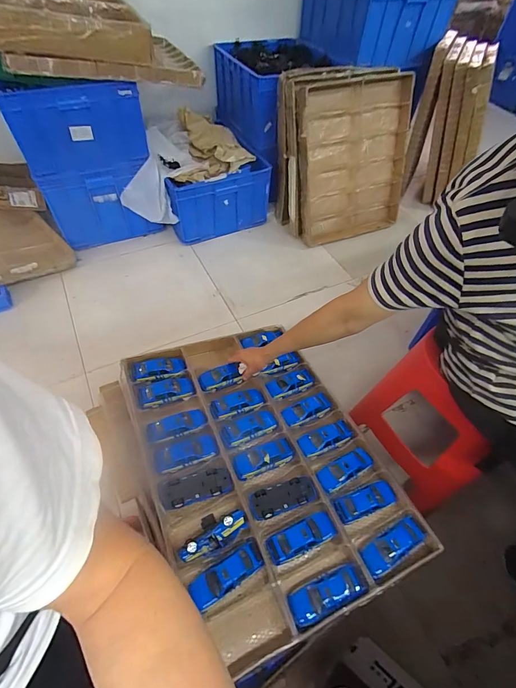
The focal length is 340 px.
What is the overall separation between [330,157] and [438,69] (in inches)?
23.88

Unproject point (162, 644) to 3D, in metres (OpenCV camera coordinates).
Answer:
(-0.070, 0.218, 0.241)

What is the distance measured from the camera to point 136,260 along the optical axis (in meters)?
1.632

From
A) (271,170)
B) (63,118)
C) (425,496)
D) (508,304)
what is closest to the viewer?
(508,304)

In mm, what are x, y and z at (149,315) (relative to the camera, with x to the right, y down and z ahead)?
(-482, -125, 1481)

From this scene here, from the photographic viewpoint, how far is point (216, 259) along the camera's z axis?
1651 mm

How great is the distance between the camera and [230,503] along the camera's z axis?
662 mm

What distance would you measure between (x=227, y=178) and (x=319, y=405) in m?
1.155

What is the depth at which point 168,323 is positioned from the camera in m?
1.453

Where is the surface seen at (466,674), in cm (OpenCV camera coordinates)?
(47.9, 76.1, 77.2)

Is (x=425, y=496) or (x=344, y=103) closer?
(x=425, y=496)

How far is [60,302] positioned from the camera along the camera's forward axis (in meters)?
1.587

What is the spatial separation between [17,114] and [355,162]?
4.512ft

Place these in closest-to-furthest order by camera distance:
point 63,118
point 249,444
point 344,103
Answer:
point 249,444 → point 63,118 → point 344,103

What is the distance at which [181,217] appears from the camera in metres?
1.581

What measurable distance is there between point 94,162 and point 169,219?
0.371 metres

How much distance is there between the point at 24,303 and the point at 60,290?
0.554 feet

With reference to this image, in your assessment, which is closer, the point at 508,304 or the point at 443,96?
the point at 508,304

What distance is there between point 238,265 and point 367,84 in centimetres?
90.6

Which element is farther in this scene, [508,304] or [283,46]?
[283,46]

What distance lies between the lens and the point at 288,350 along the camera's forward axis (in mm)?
733

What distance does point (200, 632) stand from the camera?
0.248 m

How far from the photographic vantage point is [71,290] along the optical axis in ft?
4.991
